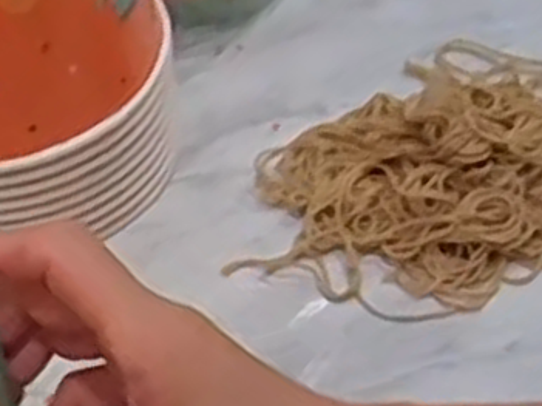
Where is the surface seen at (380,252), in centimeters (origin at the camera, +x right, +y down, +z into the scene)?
(5.2, 2.4, 52.3)

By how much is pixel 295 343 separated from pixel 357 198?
80mm

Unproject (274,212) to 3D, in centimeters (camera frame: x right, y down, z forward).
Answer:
(0.2, 0.5, 54.6)

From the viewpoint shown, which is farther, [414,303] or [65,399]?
[414,303]

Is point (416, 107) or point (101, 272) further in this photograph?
point (416, 107)

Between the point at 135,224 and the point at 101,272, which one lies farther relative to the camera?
the point at 135,224

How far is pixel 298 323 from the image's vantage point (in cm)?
50.3

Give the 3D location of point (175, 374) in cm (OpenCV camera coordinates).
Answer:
(-2.9, 5.3, 34.5)

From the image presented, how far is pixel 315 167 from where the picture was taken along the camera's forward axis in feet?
1.811

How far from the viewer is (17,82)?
1.532ft

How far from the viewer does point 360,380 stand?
19.27 inches

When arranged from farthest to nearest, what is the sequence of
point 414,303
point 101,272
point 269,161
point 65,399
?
1. point 269,161
2. point 414,303
3. point 65,399
4. point 101,272

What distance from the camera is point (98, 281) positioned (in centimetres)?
34.5

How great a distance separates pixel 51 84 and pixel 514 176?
0.216 metres

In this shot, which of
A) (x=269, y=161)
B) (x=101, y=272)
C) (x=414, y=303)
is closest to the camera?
(x=101, y=272)

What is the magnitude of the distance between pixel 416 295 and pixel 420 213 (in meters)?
0.039

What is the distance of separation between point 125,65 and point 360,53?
181 millimetres

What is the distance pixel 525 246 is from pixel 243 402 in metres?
0.218

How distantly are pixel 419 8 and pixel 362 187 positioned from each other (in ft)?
0.554

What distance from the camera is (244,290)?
1.696ft

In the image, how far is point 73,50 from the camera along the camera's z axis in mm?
477

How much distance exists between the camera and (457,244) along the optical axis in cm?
51.4

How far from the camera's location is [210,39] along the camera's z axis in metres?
0.636
